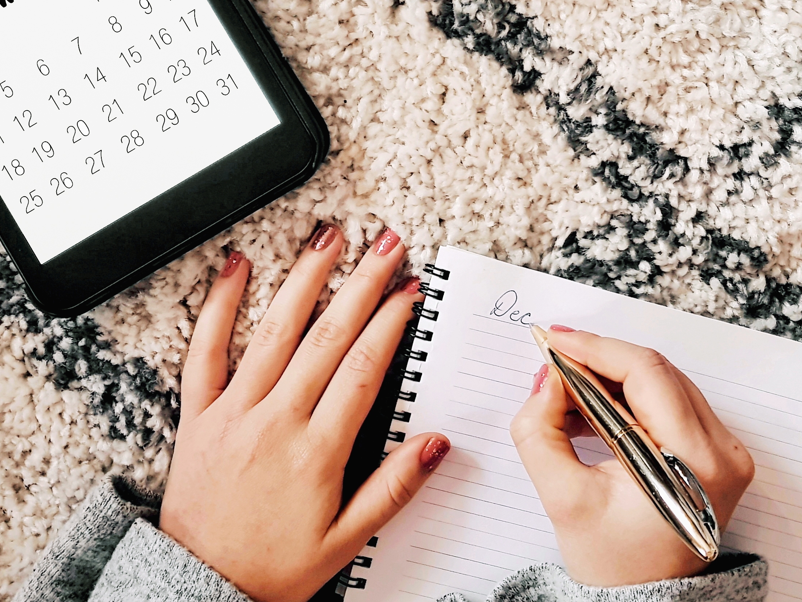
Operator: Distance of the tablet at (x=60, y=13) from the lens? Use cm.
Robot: 44.2
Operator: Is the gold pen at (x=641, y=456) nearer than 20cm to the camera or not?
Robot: No
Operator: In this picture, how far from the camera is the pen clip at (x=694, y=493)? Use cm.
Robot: 40.4
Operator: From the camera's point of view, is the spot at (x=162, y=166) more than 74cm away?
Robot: No
